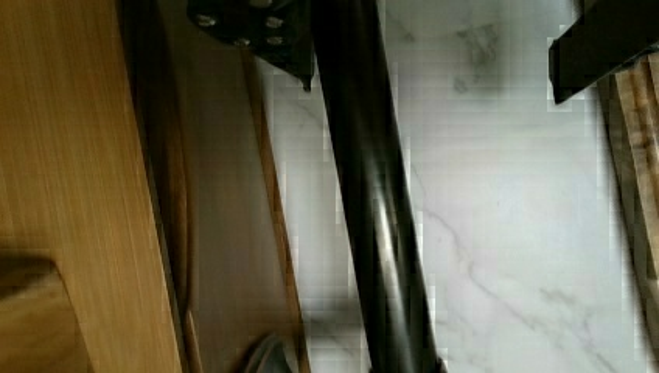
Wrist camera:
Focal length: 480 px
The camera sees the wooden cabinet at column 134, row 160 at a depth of 107 mm.
